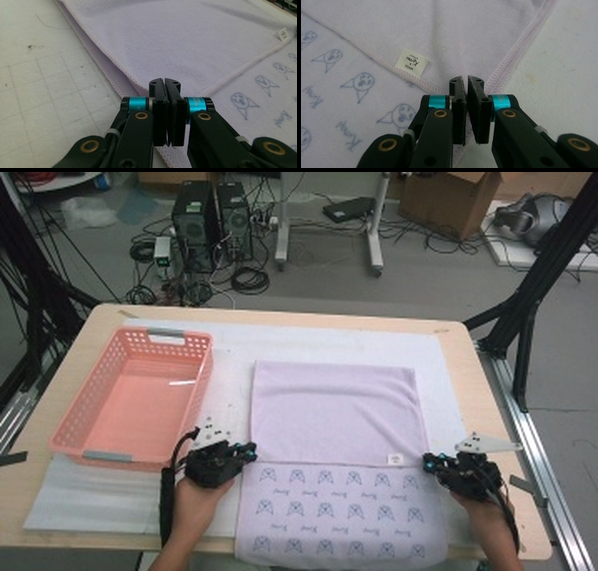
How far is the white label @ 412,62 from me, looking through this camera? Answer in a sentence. The scene depth at the white label @ 412,62 is 13.3 centimeters.
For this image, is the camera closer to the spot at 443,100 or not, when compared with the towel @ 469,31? yes
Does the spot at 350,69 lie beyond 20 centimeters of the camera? no
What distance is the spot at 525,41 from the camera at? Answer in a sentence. The spot at 525,41 lies at roughly 14.9 centimeters from the camera.
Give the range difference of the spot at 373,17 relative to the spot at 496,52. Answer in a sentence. Along the optical axis, the spot at 373,17 is offset behind the spot at 496,52 by 3.9 centimeters.
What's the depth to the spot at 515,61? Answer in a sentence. The depth of the spot at 515,61 is 13.7 centimeters.
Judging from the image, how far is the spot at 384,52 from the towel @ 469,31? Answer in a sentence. The distance of the spot at 384,52 from the towel @ 469,31 is about 9.0 centimeters.
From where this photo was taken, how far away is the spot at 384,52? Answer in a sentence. In camera coordinates, the spot at 384,52 has a depth of 15.1 centimeters.
